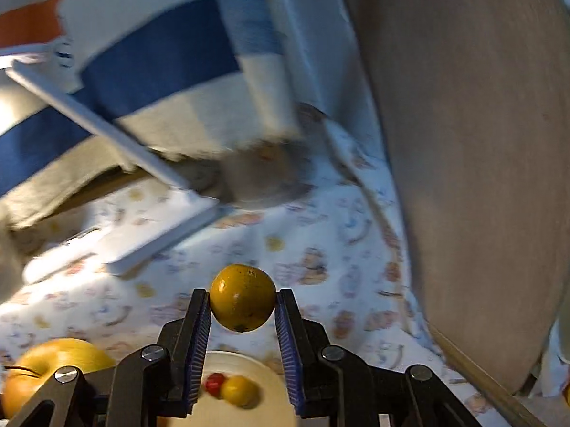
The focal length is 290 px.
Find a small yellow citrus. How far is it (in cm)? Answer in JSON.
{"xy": [243, 292], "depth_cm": 11.2}
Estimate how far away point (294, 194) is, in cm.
28.7
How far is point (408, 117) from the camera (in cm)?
21.1
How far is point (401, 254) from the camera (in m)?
0.257
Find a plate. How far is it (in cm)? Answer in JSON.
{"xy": [214, 426], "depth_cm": 21.8}
